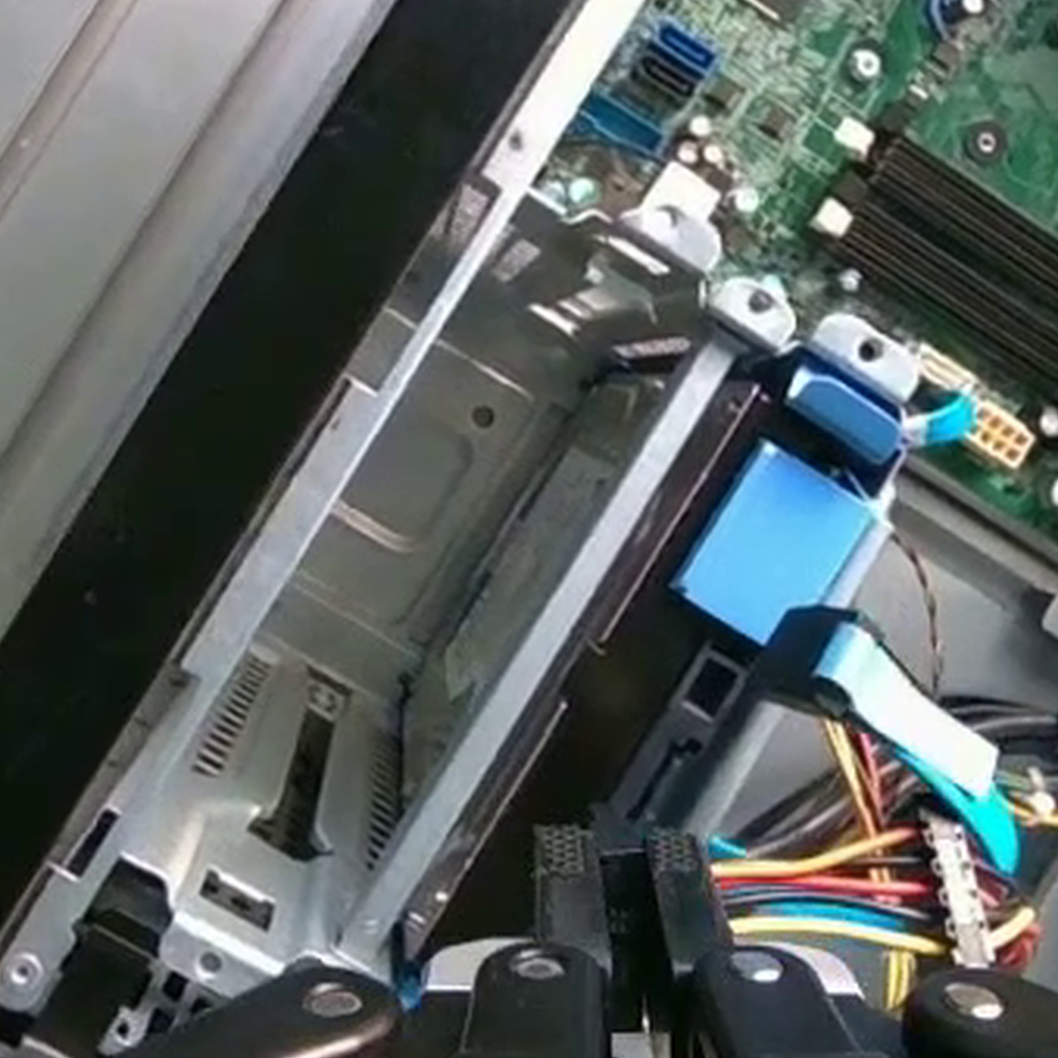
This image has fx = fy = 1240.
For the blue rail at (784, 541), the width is 2.2 cm.
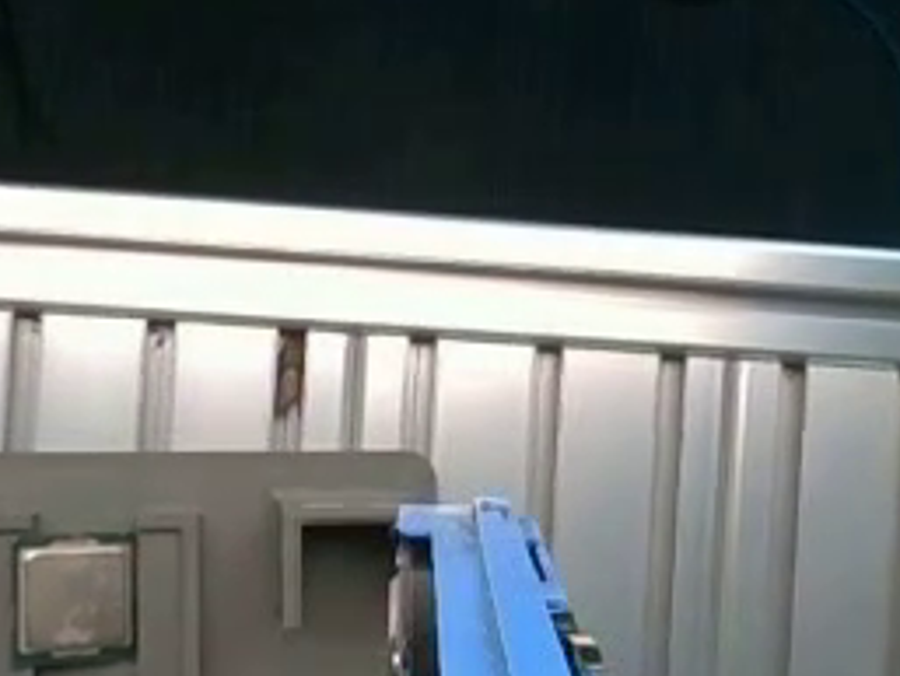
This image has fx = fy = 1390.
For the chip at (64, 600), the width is 3.4 cm.
